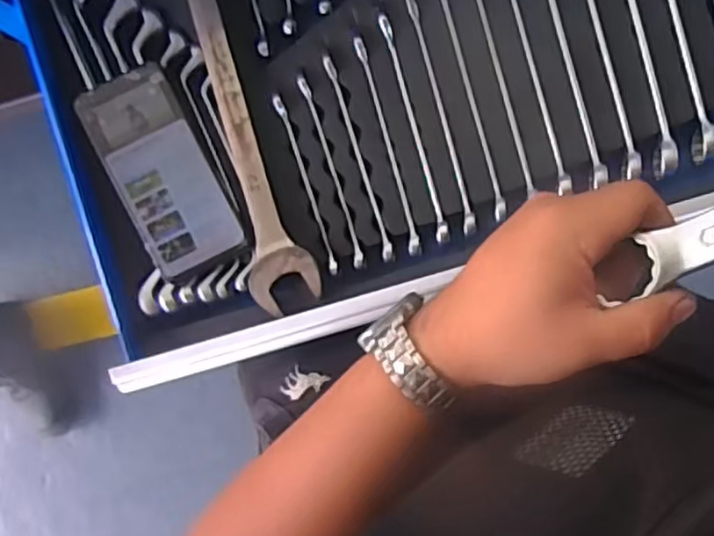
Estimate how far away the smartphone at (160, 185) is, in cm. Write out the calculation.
Edges: (113, 80), (206, 265)
Actual span across the line of sight ≈ 16.4 cm
Span in pixels = √((206 − 113)² + (265 − 80)²) = 207 px
Focal length ≈ 660 px
Distance = focal length × actual span ÷ span in pixels = 660 × 16.4 ÷ 207 = 52.3 cm
